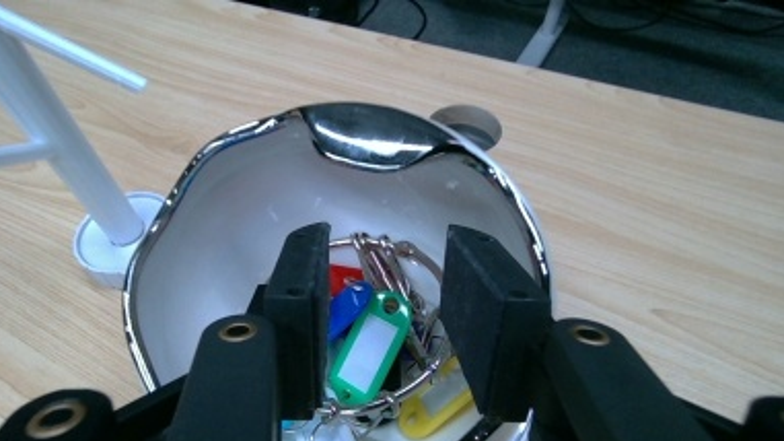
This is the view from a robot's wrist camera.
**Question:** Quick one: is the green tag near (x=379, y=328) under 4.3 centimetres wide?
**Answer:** Yes

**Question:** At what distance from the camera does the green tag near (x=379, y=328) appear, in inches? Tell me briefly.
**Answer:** Relative to the camera, the green tag near (x=379, y=328) sits at a depth of 6.9 inches.

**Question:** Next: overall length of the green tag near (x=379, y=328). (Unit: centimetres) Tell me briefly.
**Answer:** The longest visible dimension of the green tag near (x=379, y=328) is 4.7 centimetres.

